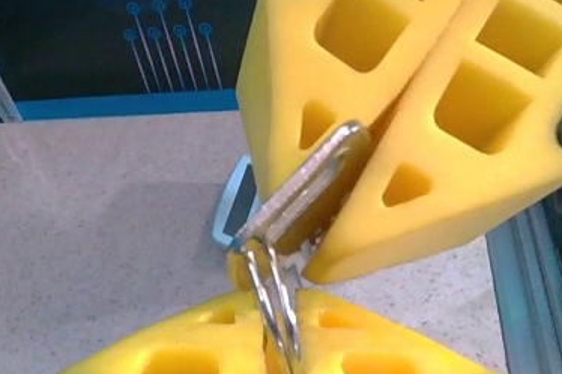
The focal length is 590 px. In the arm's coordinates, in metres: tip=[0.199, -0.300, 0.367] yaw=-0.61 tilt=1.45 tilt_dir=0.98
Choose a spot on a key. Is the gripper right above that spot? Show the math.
Key: at (319, 177)
Spot straight below the gripper: (278, 325)
Offset right in the image ≈ 0.011 m
Offset up in the image ≈ -0.001 m
Image right, in the arm's axes = (cos(yaw), sin(yaw)) = (cos(-0.61), sin(-0.61)) = (0.820, -0.573)
Image up, in the arm's axes = (-sin(yaw), cos(yaw)) = (0.573, 0.820)
Move = offset right × image right + offset up × image up = 0.011 × (0.820, -0.573) + (-0.001) × (0.573, 0.820) = (0.008, -0.007) m
New position = tip + move = (0.199, -0.300) + (0.008, -0.007) = (0.207, -0.307) m
Length of the move = √(0.008² + (-0.007)²) = 0.011 m
Lined up (within 0.02 m)? 0.011 < 0.02, so yes
